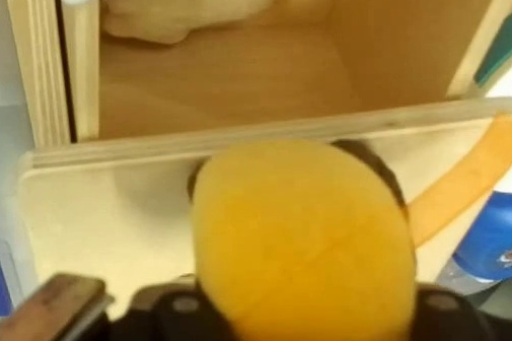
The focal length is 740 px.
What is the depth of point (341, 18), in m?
0.287
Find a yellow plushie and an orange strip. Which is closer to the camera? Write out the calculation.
Yellow plushie: at (306, 265), depth ≈ 13.0 cm
Orange strip: at (468, 179), depth ≈ 23.1 cm
Comparison: 13.0 < 23.1
Closer to the camera: yellow plushie
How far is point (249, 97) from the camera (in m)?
0.277
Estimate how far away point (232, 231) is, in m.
0.137
